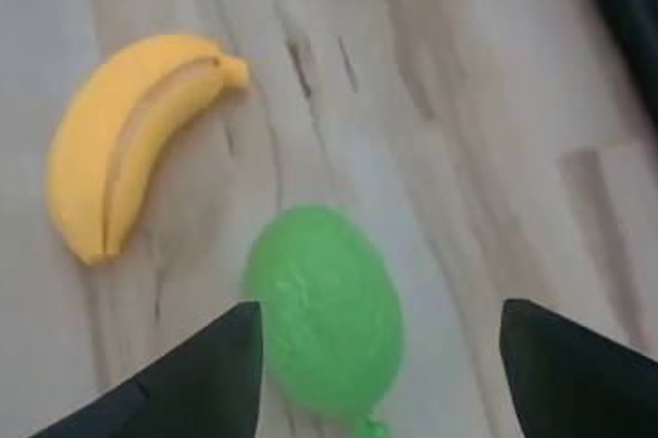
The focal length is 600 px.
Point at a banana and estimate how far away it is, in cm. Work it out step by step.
Pixel: (165, 77)
Endpoints: (55, 225), (201, 38)
Apparent size = √((201 − 55)² + (225 − 38)²) = 237 px
Actual size ≈ 8.6 cm
Distance from the camera = focal length × actual size ÷ apparent size = 600 × 8.6 ÷ 237 = 21.8 cm
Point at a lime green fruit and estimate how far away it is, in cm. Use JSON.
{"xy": [318, 283], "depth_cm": 18.0}
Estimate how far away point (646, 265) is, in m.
0.241
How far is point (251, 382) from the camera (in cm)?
9.3
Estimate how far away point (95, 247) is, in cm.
19.9
